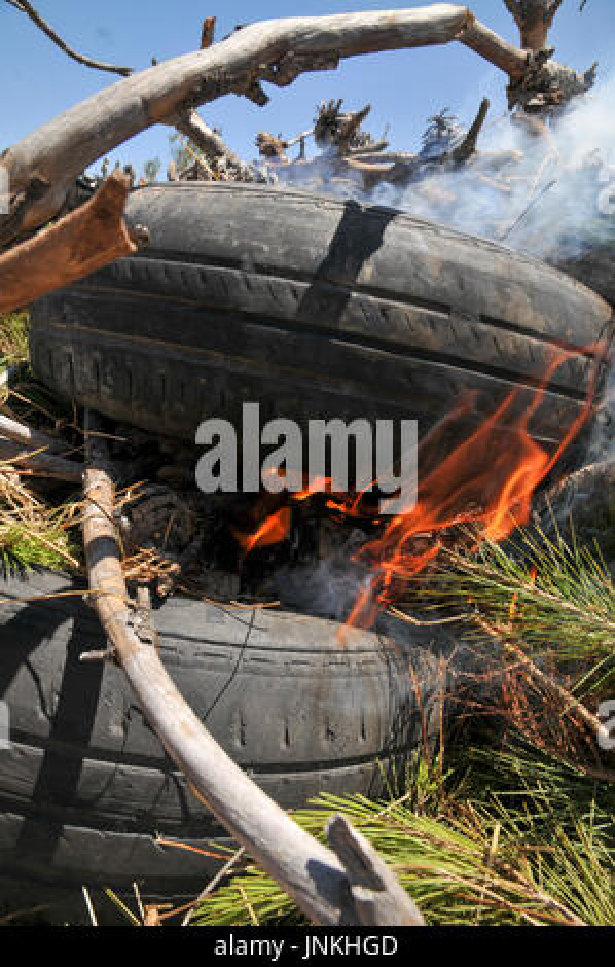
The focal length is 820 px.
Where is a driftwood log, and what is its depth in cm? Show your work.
Location: (206, 756)
Opposite edges: (87, 422), (371, 924)
Apparent span = √((371 - 87)² + (924 - 422)²) = 577 px
Actual span ≈ 52.0 cm
Distance = focal length · actual span / apparent span = 820 · 52.0 / 577 = 73.9 cm
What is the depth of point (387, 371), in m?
1.09
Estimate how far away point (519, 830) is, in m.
1.00
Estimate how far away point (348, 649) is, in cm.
110.0
